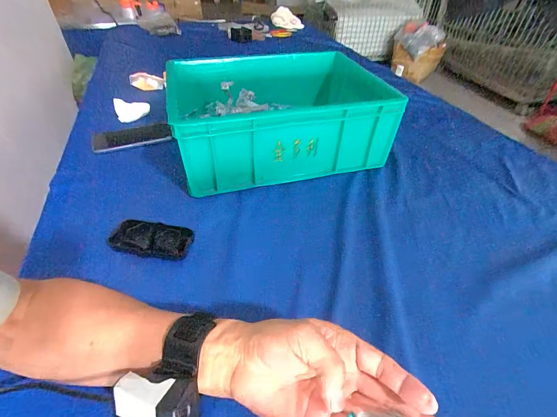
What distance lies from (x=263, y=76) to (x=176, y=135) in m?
0.324

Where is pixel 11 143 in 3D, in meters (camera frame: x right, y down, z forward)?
(-1.143, -0.284, 1.265)

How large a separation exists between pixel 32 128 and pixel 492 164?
66.22 inches

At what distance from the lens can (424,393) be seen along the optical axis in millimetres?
221

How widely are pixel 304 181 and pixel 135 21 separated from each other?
141.0 centimetres

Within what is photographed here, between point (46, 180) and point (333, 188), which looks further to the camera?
point (46, 180)

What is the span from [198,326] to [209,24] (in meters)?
1.533

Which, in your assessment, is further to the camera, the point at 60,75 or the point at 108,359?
the point at 60,75

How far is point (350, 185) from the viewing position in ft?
1.846

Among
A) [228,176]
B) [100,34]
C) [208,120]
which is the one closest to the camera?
[208,120]

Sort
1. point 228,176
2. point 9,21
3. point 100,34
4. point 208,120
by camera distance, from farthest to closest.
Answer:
point 100,34 → point 9,21 → point 228,176 → point 208,120

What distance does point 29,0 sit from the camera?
3.691ft

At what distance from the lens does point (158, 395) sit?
22.2 centimetres

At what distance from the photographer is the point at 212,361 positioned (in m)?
0.260

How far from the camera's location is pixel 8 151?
1259 mm

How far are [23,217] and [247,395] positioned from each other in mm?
1649

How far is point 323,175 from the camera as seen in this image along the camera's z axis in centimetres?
57.5

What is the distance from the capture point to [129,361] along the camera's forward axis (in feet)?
0.874

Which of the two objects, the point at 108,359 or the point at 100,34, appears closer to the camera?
the point at 108,359

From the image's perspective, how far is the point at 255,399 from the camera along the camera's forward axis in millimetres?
242

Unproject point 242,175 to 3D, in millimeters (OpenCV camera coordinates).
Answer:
(-64, -60, 521)

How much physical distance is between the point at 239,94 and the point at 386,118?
298 millimetres

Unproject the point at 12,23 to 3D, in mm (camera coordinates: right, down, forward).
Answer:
(-1044, -730, 1145)
